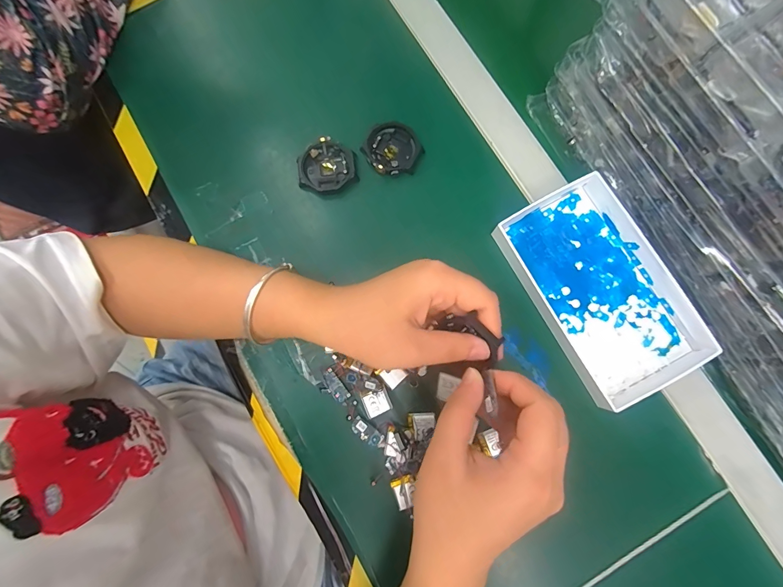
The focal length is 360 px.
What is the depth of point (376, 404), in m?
0.293
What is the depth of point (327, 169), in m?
0.326
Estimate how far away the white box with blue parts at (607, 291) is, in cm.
30.6
